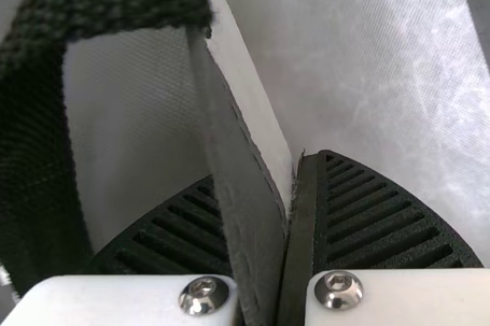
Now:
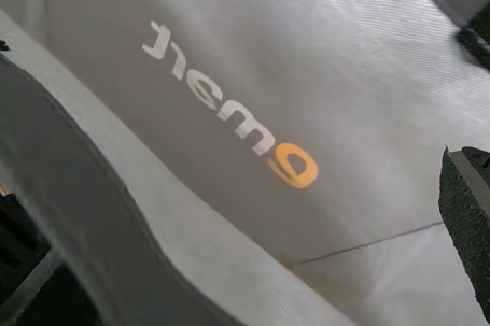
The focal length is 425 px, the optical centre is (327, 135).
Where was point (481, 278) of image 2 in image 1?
on the gripper
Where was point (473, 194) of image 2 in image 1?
on the gripper
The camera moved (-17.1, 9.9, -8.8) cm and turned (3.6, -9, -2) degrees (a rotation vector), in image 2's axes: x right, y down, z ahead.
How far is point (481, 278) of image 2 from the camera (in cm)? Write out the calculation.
Match in image 1: it moves with the camera, so can't triangulate
Depth ≈ 8.9 cm
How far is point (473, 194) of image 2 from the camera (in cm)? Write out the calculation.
Match in image 1: it moves with the camera, so can't triangulate
Depth ≈ 9.2 cm
